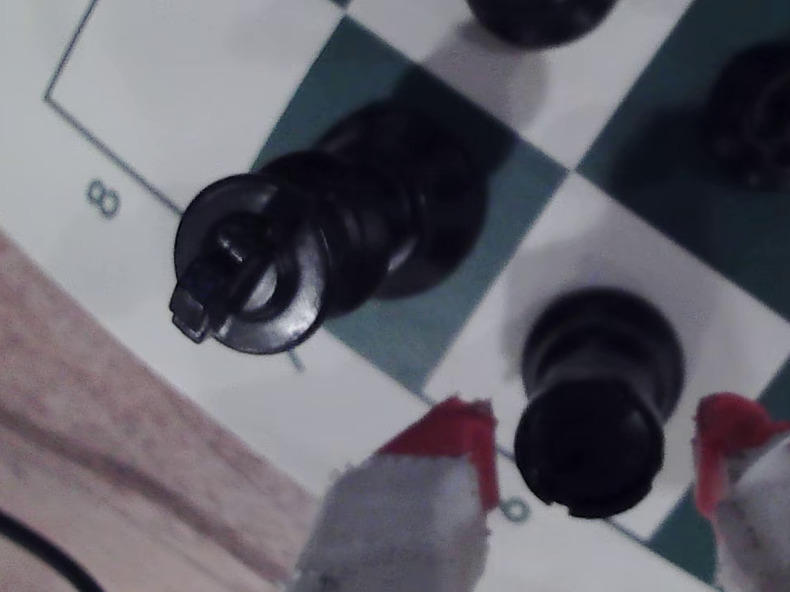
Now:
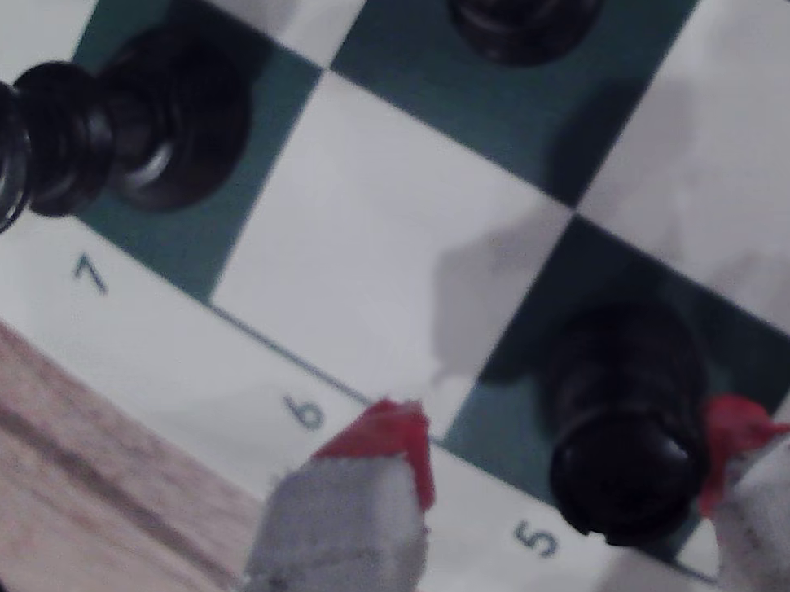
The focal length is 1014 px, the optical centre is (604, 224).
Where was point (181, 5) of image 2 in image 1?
[413, 82]
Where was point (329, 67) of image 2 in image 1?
[575, 170]
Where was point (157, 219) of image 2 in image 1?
[373, 305]
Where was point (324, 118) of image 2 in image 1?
[564, 221]
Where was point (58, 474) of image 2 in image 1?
[209, 539]
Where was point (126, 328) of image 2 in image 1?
[315, 405]
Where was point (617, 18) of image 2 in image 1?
out of view
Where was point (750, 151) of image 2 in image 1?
out of view
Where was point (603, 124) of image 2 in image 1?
out of view
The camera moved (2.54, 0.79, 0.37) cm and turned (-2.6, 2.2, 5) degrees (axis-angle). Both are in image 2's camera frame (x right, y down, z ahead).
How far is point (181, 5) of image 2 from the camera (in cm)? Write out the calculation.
Match in image 1: (413, 82)
Lens distortion: too large to triangulate
Depth by eye: about 12.2 cm
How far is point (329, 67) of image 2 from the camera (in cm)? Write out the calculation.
Match in image 1: (575, 170)
Lens distortion: too large to triangulate
Depth by eye: about 12.4 cm
